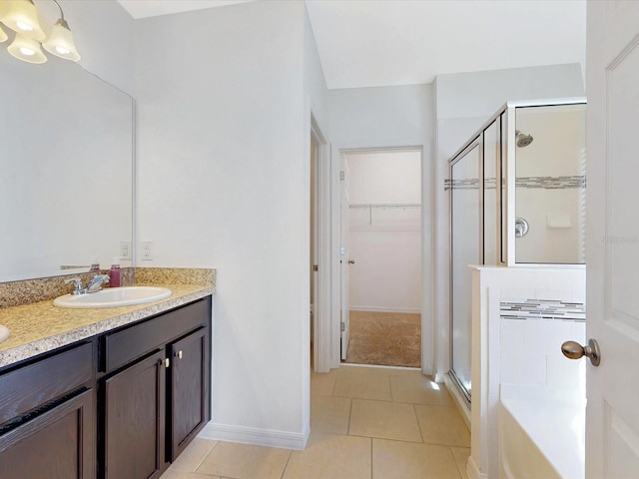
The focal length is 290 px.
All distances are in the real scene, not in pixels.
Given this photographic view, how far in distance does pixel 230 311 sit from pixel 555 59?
308 centimetres

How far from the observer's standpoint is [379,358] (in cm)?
284

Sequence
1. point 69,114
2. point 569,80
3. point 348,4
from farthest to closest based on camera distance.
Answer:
point 569,80, point 348,4, point 69,114

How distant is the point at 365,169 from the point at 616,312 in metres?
4.12

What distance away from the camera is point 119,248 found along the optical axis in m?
1.74

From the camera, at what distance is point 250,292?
1676mm

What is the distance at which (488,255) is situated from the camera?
1.75 meters

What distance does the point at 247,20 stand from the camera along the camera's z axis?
66.9 inches

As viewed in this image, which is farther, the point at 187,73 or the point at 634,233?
the point at 187,73

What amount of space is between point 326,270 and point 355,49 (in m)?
1.77

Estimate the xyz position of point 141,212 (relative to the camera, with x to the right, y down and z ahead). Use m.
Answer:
(-1.13, -0.17, 1.81)

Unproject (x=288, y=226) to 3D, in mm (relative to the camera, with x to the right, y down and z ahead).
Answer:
(-181, -77, 1643)

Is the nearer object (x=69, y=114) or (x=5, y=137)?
(x=5, y=137)

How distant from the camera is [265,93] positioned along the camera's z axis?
5.50 feet

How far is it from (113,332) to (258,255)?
30.4 inches

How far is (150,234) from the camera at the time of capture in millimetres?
1802

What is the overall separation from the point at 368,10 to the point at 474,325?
1.97 m

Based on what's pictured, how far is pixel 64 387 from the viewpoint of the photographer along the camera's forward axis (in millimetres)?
904

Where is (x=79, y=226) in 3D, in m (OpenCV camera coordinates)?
(-1.29, -0.07, 1.54)

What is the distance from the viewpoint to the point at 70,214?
4.90 feet

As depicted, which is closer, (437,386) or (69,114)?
(69,114)

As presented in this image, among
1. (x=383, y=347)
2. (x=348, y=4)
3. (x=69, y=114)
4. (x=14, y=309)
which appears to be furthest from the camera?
(x=383, y=347)

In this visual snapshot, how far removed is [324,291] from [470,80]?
7.19 feet
